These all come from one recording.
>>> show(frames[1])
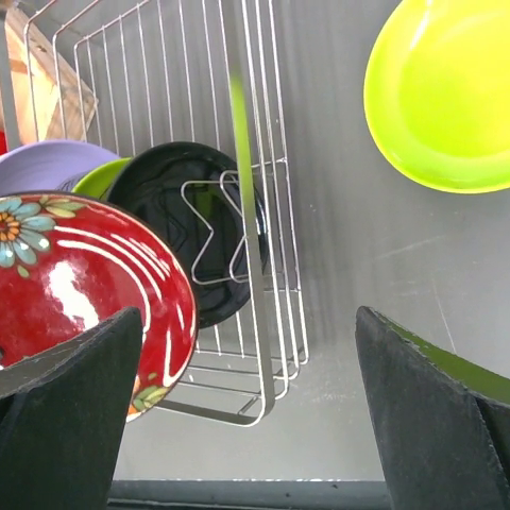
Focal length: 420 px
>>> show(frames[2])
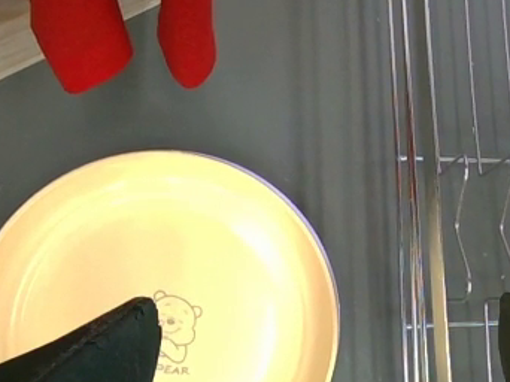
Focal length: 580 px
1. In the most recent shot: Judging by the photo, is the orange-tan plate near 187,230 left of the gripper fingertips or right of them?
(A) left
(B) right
A
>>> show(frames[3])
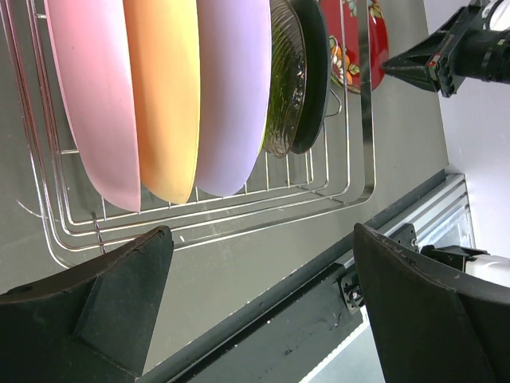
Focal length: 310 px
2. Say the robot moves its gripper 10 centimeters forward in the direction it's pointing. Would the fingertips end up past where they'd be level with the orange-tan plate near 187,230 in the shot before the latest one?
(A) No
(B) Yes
A
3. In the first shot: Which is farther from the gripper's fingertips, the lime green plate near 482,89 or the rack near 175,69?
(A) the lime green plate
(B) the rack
B
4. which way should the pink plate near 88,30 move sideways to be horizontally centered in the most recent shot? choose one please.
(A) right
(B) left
A
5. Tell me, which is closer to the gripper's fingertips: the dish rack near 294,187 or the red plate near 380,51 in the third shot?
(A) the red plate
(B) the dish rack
B
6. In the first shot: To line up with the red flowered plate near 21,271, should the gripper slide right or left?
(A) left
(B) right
A
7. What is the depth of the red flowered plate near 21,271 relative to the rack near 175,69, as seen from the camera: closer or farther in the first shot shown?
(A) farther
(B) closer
B
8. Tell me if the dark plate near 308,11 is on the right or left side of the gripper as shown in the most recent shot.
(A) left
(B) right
B
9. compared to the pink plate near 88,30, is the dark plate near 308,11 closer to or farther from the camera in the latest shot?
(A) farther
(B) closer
A
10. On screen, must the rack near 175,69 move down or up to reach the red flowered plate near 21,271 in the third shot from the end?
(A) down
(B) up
A
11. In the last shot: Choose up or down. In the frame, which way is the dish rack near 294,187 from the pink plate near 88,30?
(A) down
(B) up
A
